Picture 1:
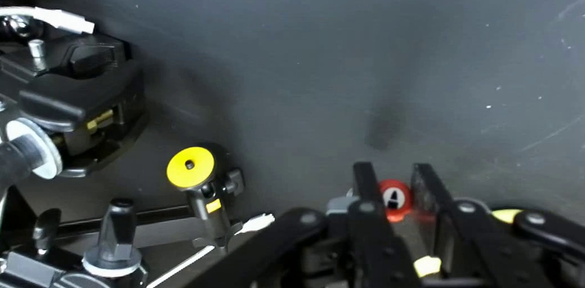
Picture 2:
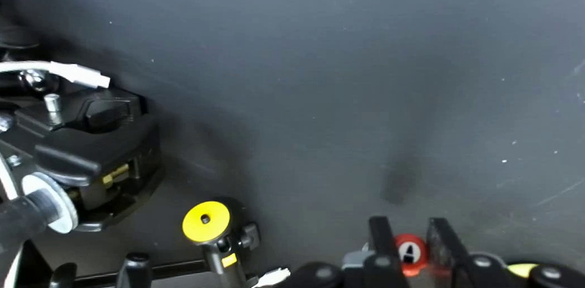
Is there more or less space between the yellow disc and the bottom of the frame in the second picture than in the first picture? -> Less
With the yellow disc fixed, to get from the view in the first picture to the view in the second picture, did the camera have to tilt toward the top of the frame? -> Yes
